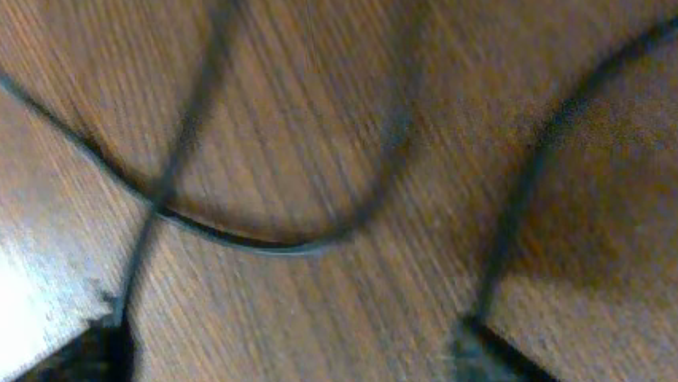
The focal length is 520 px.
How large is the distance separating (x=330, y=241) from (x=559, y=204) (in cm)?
5.0

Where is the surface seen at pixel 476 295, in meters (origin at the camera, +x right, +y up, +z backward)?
(0.029, -0.022, -0.114)

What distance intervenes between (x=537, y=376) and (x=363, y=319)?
0.053 meters

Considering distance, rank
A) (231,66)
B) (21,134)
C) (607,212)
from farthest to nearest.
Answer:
(21,134), (231,66), (607,212)

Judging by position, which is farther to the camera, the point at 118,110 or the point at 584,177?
the point at 118,110

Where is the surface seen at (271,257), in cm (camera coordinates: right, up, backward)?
(-1.7, -1.6, -12.9)

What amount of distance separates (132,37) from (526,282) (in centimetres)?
11.7

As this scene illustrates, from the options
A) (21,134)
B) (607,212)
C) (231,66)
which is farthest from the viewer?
(21,134)

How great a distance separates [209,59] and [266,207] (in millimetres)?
41

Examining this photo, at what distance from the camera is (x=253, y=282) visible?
0.131 meters

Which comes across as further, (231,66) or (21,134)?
(21,134)

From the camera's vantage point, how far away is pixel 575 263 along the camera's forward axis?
10.8cm

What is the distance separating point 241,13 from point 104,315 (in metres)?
0.094

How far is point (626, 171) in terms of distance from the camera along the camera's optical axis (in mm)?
103

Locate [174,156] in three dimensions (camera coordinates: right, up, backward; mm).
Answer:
(-44, 9, -136)

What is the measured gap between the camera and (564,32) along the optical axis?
105mm

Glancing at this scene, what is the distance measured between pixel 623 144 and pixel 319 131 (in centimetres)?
6.3

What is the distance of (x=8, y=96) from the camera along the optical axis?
0.154 meters

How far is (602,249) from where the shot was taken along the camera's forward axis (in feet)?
0.347

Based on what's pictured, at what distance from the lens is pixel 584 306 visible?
0.353ft

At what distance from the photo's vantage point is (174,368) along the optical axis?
14.0 centimetres

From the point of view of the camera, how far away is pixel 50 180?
15.1cm

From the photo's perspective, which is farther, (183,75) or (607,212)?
(183,75)
